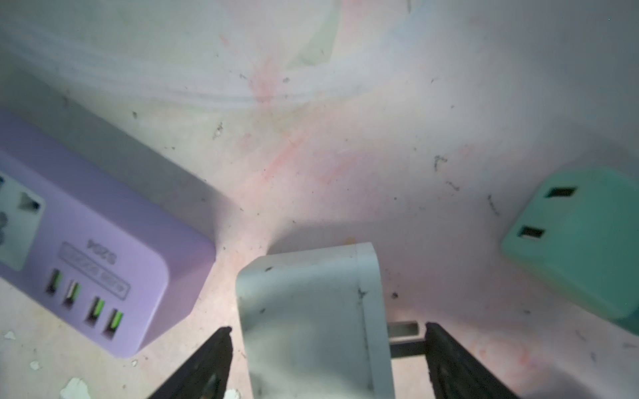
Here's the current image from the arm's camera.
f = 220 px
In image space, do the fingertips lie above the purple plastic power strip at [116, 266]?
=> no
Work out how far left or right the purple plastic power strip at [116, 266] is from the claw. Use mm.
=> 87 millimeters left
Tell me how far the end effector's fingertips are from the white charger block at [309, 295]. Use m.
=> ~0.023 meters
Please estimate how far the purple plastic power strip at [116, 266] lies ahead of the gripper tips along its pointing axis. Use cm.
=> ~1.0 centimeters
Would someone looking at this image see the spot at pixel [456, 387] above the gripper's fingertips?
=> no
